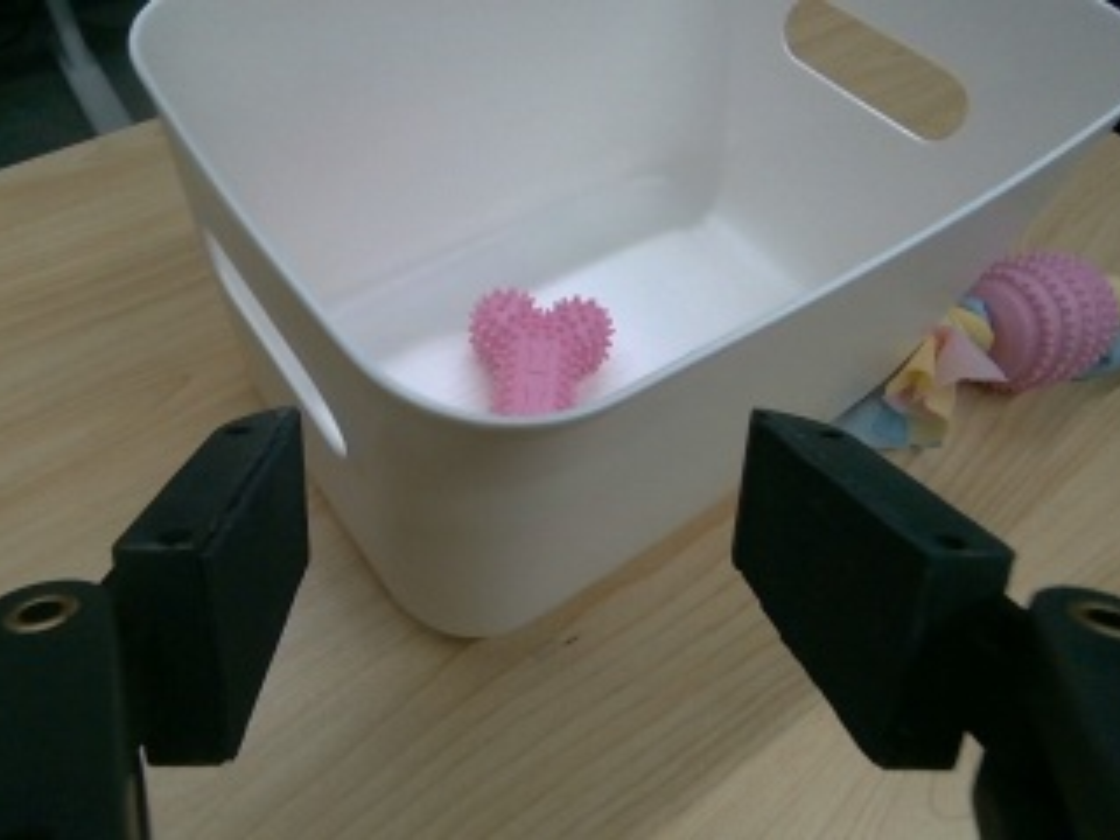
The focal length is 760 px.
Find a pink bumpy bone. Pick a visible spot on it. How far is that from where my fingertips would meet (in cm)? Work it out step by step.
Where the fingertips would meet: pixel (516, 471), depth ≈ 11.4 cm
Pink bumpy bone: pixel (540, 348), depth ≈ 29.3 cm
Ahead = object depth − fingertip depth = 29.3 − 11.4 = 17.9 cm
Right of the fingertips ≈ 2.4 cm
Down from the fingertips ≈ -3.5 cm
Total distance = √(ahead² + right² + down²) = √(17.9² + 2.4² + (-3.5)²) = 18.4 cm
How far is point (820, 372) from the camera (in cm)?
21.4
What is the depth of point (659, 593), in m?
0.276
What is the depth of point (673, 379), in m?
0.146
